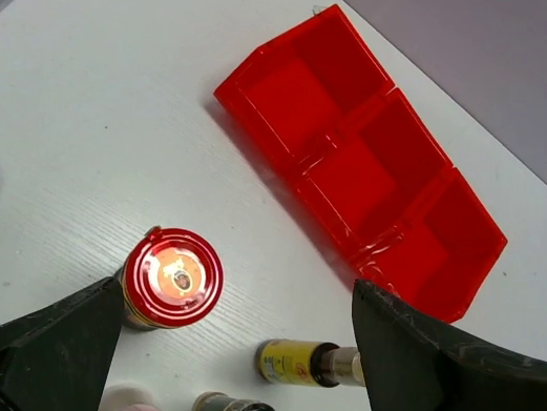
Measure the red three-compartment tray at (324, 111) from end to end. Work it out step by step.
Real size ≈ 36.0 cm
Opposite edges: (270, 42), (473, 298)
Apparent size = √((473 − 270)² + (298 − 42)²) = 327 px
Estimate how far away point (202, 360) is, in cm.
40.2
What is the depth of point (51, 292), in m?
0.361
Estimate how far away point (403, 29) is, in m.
0.601
